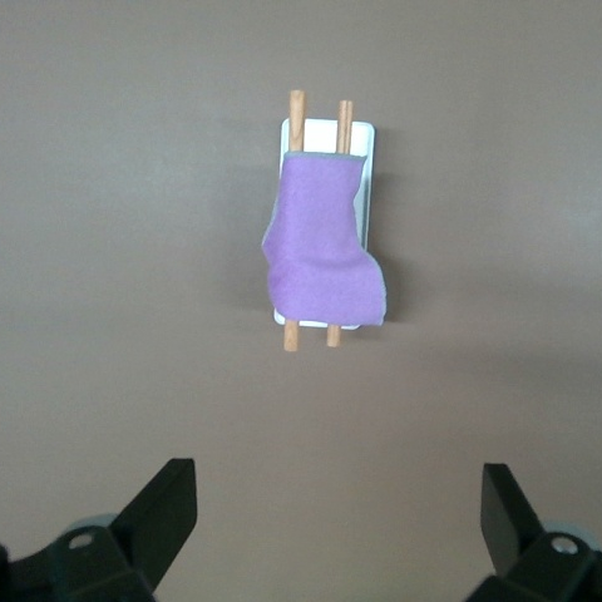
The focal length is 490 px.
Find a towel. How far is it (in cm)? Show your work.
Pixel: (324, 279)
Edge pixels: (306, 152), (332, 323)
Span in pixels = √((332 - 306)² + (323 - 152)²) = 173 px
Actual span ≈ 16.2 cm
Distance = focal length · actual span / span in pixels = 490 · 16.2 / 173 = 45.9 cm
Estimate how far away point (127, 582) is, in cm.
8.5
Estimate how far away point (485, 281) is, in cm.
58.7
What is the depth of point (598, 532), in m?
0.635
